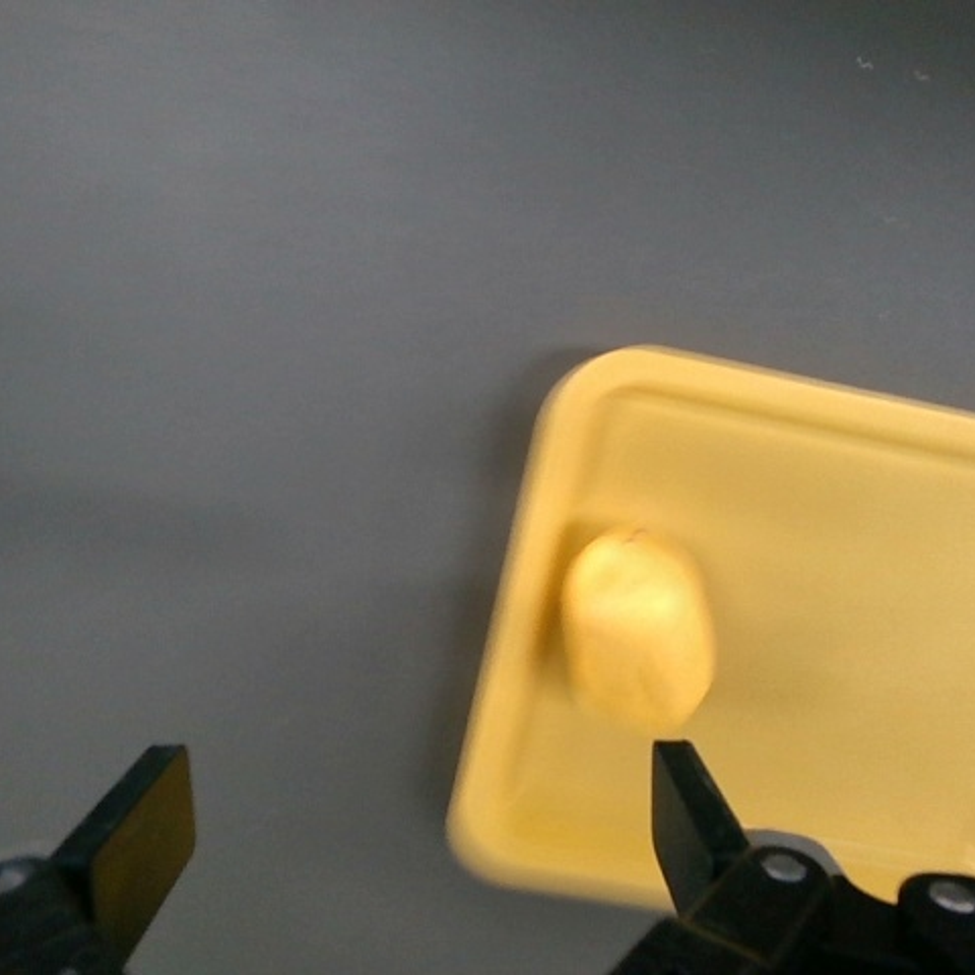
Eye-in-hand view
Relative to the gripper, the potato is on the right.
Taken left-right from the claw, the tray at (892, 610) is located 20.7 cm right.
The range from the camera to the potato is 33.3 cm.
